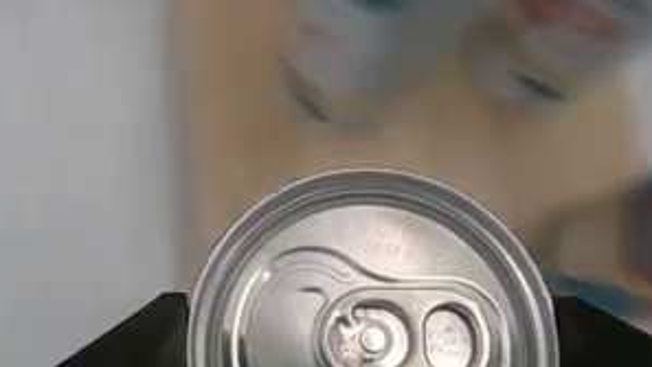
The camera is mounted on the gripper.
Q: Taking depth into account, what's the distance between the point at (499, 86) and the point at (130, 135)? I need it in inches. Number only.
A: 6.6
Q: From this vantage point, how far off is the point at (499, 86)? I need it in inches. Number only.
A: 11.7
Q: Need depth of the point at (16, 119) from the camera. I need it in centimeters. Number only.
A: 32.3
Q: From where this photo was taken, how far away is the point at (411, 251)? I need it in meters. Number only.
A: 0.105
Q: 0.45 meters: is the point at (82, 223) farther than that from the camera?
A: No
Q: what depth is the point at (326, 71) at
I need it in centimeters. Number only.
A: 23.0
